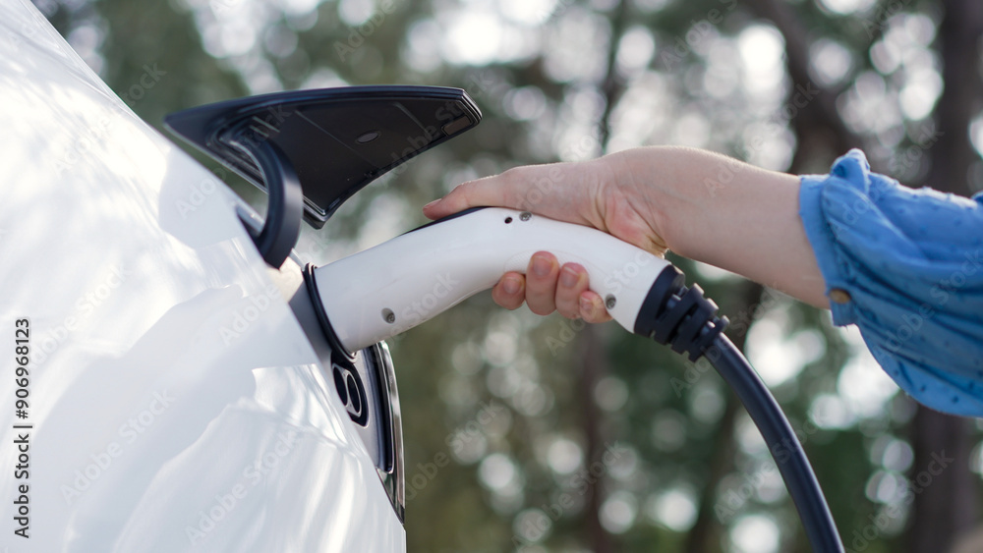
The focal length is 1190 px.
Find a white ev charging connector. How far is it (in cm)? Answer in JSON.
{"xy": [473, 269], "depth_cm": 72.6}
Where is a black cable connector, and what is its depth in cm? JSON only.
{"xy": [679, 315], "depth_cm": 72.5}
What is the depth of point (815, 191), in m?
0.688
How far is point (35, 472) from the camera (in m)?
0.484
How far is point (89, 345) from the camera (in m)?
0.501
